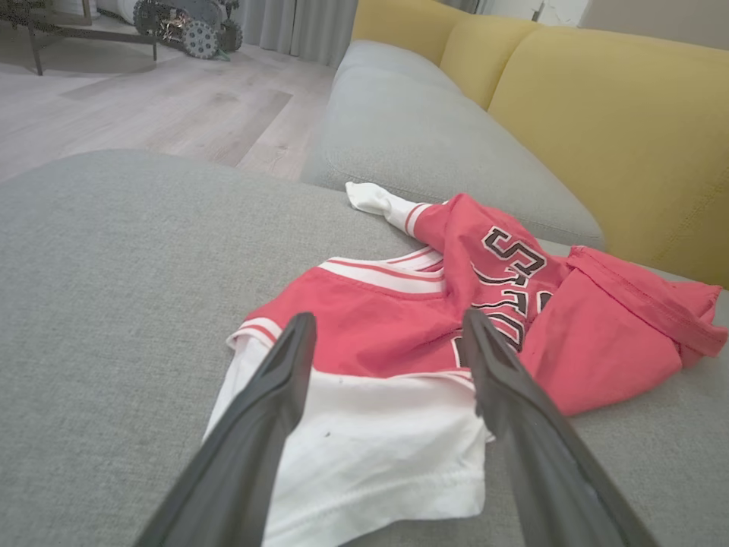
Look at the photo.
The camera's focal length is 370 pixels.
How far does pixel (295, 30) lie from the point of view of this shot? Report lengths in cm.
Close to 309.5 centimeters.

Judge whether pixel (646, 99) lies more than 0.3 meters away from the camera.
yes

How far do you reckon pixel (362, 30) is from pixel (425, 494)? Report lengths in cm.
Around 281.8 centimeters, point to point.

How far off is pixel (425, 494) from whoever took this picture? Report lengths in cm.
About 14.8 centimeters.

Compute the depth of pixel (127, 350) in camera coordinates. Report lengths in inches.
7.7 inches from the camera.

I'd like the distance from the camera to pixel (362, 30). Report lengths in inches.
About 95.5 inches.

